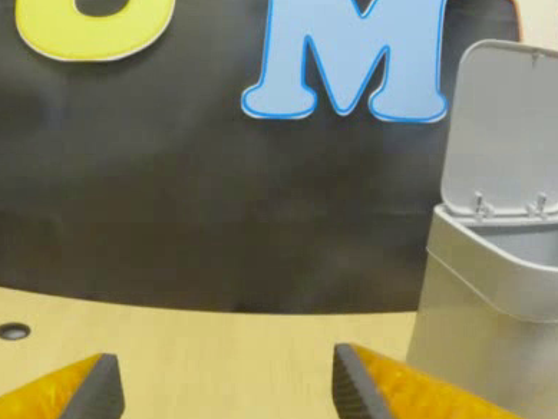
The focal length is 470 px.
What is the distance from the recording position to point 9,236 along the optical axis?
712mm

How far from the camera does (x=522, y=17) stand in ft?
2.323

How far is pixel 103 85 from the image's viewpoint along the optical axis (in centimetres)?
66.7

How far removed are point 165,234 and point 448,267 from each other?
0.476 meters

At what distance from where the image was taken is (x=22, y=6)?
607mm

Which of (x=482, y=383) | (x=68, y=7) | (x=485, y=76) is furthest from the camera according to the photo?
(x=68, y=7)

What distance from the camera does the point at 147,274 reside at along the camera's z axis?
30.10 inches

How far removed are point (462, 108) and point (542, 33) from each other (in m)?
0.477

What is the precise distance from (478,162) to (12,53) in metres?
0.723

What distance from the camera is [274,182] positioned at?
75.0 centimetres

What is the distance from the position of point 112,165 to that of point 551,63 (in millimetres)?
658

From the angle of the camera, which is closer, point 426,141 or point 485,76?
point 485,76

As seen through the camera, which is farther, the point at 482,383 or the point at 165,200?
the point at 165,200

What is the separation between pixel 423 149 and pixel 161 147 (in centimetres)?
44.7

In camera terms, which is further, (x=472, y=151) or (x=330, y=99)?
(x=330, y=99)

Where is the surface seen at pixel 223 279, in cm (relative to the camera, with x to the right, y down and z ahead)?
(-9.4, 13.8, 78.5)

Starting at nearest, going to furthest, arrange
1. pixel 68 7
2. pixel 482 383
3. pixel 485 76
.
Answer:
pixel 482 383
pixel 485 76
pixel 68 7

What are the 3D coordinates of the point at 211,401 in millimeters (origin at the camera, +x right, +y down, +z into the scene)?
(-76, 277, 530)

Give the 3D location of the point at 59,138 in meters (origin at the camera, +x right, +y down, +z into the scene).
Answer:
(-0.357, -0.126, 0.680)

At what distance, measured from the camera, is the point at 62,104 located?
665mm

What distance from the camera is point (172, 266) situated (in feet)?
2.514

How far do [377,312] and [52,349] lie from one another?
0.573 meters

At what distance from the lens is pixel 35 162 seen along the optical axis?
0.684 meters
